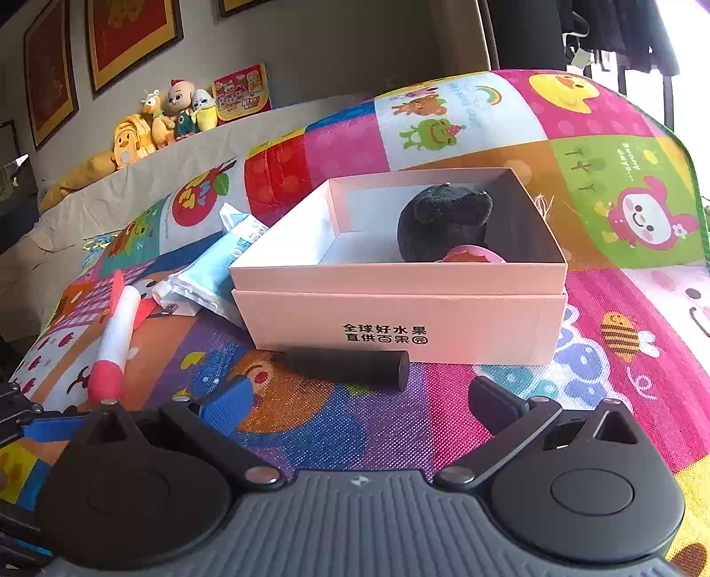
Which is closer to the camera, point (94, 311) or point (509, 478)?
point (509, 478)

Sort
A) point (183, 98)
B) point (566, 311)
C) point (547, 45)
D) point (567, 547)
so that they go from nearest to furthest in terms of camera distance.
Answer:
1. point (567, 547)
2. point (566, 311)
3. point (547, 45)
4. point (183, 98)

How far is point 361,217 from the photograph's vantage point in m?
0.36

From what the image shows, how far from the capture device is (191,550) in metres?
0.04

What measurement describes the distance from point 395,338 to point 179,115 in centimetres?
147.0

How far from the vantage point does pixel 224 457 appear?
0.06 m

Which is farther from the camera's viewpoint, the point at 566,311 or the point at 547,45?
the point at 547,45

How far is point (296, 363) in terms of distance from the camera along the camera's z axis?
198 mm

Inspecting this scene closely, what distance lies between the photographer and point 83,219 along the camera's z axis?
126.6 cm

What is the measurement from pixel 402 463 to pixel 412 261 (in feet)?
0.51

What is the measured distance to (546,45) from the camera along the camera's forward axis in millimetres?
610

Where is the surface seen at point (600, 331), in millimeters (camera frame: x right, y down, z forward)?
(166, 22, 184)

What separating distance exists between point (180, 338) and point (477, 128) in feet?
1.29

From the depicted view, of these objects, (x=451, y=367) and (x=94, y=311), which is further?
(x=94, y=311)

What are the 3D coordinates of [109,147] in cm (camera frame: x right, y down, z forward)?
(-131.6, -80.3, 123.7)

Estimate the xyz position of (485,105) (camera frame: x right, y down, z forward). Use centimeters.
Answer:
(15.9, -24.5, 34.7)

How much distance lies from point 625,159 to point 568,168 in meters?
0.09

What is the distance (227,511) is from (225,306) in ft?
0.68

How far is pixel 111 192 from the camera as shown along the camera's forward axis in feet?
3.88

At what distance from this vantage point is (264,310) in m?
0.20

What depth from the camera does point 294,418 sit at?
0.580 ft

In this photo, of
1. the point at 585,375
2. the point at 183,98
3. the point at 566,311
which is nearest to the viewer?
the point at 585,375

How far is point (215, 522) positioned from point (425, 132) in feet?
1.34
